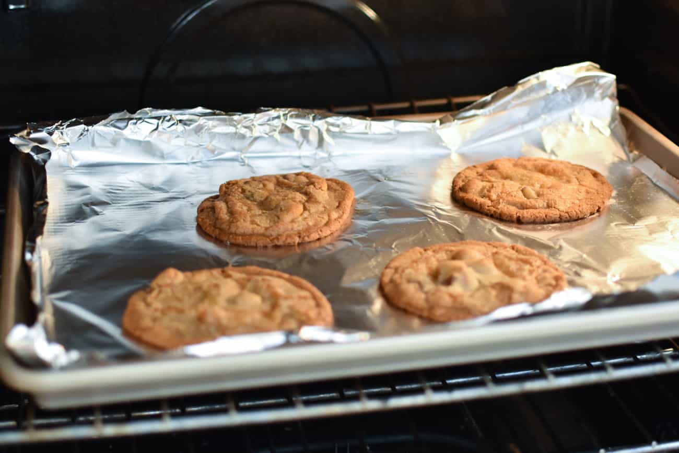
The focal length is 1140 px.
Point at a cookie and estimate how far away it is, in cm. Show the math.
Pixel: (222, 305)
Opposite edges: (124, 313), (326, 299)
Apparent span = √((326 − 124)² + (313 − 299)²) = 202 px
True span ≈ 9.6 cm
Distance from the camera = focal length × true span / apparent span = 1140 × 9.6 / 202 = 54.2 cm
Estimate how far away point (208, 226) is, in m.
0.623
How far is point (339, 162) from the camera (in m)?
0.704
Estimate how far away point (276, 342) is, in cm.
50.6
